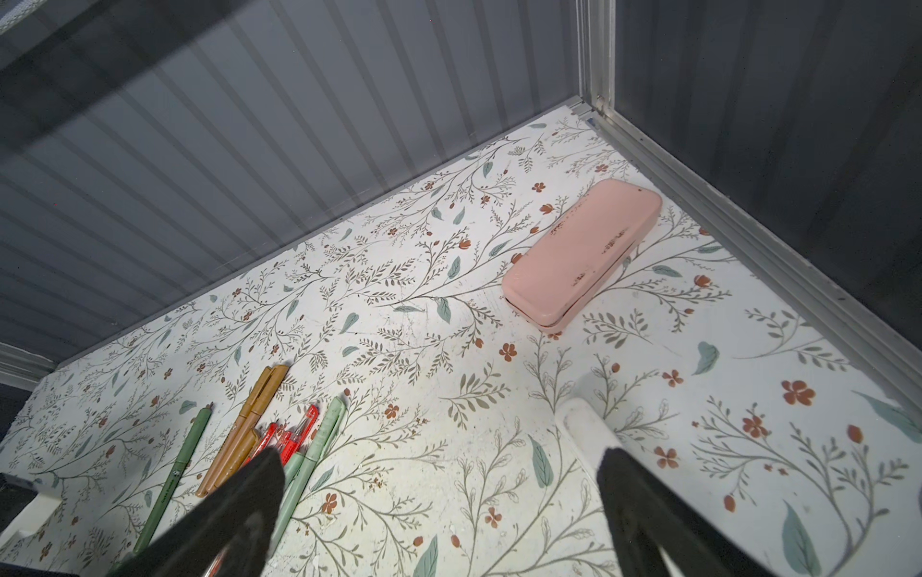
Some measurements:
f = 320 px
I want to know how far the pink case at (558, 275) is from the dark green pen at (180, 463). Answer in millimetres. No need to be exact. Leave out the unit.
474
Can you estimate how wide the pink case actually is (millimetres)? No need to be exact. Leave out the unit.
71
What is the longest dimension of the pink case (millimetres)? No need to be exact. Leave out the unit.
165
From this vantage point, how far off is the pink case (millimetres)? No need to be exact. Leave out the unit.
298
